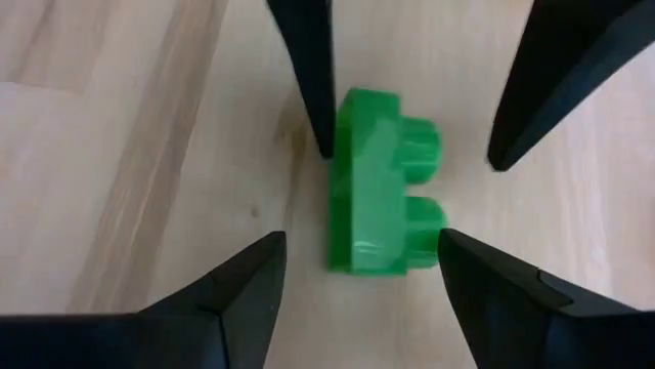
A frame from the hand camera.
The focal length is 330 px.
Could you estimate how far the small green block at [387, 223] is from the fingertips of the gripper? The fingertips are 0.011m from the small green block at [387, 223].
